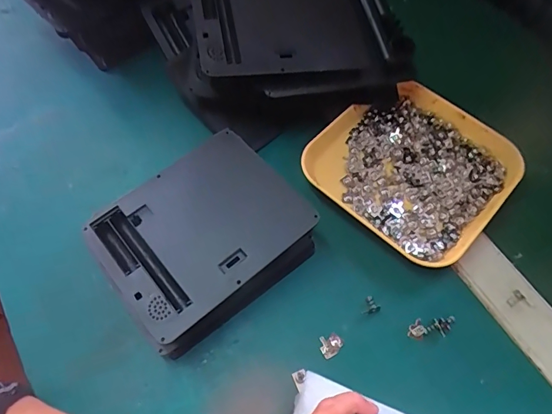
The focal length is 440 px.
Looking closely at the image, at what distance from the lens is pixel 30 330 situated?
0.318 meters

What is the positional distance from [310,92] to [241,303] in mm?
175

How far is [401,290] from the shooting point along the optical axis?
0.317 m

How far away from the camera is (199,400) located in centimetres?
29.4

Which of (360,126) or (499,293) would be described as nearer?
(499,293)

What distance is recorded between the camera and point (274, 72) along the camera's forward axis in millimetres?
334

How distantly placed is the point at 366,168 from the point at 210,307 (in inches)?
6.97

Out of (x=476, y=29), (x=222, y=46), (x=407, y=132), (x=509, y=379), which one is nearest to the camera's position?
(x=509, y=379)

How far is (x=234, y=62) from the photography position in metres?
0.342

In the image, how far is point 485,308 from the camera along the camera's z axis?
318 millimetres

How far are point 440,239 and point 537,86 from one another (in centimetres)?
21.8

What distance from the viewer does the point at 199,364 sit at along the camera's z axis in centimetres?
30.2

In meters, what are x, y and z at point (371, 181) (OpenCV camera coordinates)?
(0.079, -0.021, 0.361)

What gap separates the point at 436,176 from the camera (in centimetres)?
35.9

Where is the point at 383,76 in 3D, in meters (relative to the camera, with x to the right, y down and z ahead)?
(0.090, -0.110, 0.366)

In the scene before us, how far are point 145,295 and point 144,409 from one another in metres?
0.078

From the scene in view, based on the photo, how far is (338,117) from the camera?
0.375m

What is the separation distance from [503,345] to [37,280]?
1.158 ft

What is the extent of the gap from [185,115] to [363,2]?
204mm

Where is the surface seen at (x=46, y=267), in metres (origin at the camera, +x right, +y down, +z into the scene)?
(-0.186, 0.049, 0.351)

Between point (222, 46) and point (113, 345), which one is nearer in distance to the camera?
point (113, 345)

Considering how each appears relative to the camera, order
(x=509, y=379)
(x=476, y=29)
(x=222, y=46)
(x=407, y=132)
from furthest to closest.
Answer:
(x=476, y=29) → (x=407, y=132) → (x=222, y=46) → (x=509, y=379)

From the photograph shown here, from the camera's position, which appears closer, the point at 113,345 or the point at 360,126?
the point at 113,345
